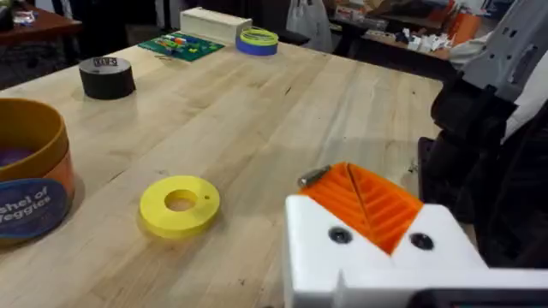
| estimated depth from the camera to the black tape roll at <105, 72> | 0.545 metres. |
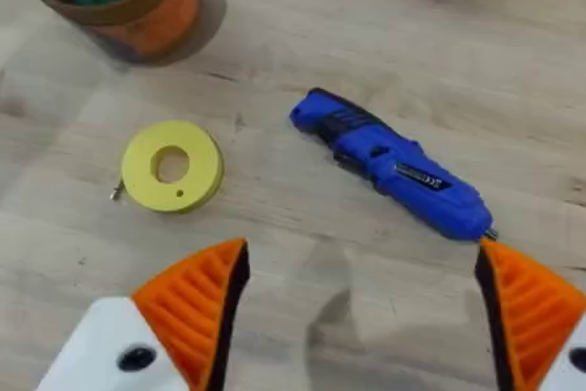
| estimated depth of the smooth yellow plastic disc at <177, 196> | 0.440 metres. |
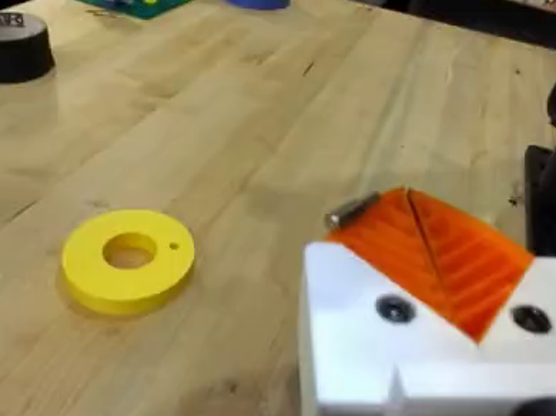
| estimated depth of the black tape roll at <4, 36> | 0.546 metres. |
